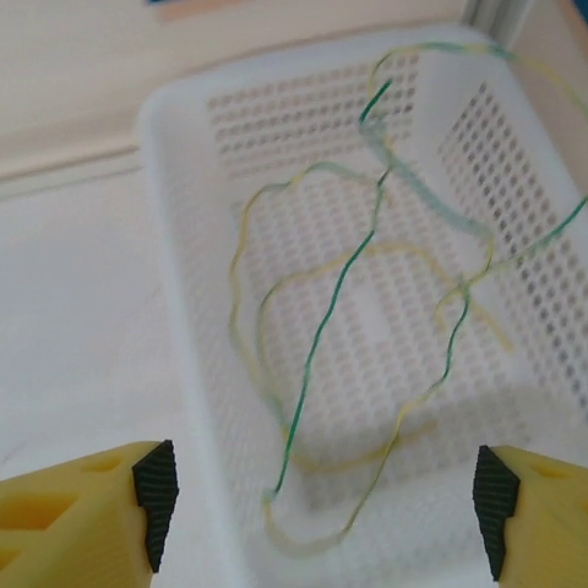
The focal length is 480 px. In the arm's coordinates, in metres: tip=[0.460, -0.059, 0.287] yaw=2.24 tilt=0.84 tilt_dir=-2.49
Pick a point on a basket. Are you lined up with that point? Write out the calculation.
Basket: pixel (586, 392)
Spot straight below the gripper: (313, 476)
Offset right in the image ≈ 0.187 m
Offset up in the image ≈ 0.056 m
Image right, in the arm's axes = (cos(yaw), sin(yaw)) = (cos(2.24), sin(2.24)) = (-0.620, 0.784)
Image up, in the arm's axes = (-sin(yaw), cos(yaw)) = (-0.784, -0.620)
Move = offset right × image right + offset up × image up = 0.187 × (-0.620, 0.784) + 0.056 × (-0.784, -0.620) = (-0.160, 0.112) m
New position = tip + move = (0.460, -0.059) + (-0.160, 0.112) = (0.300, 0.053) m
Distance to move = √((-0.160)² + 0.112²) = 0.195 m
Lined up (within 0.02 m)? 0.195 ≥ 0.02, so no
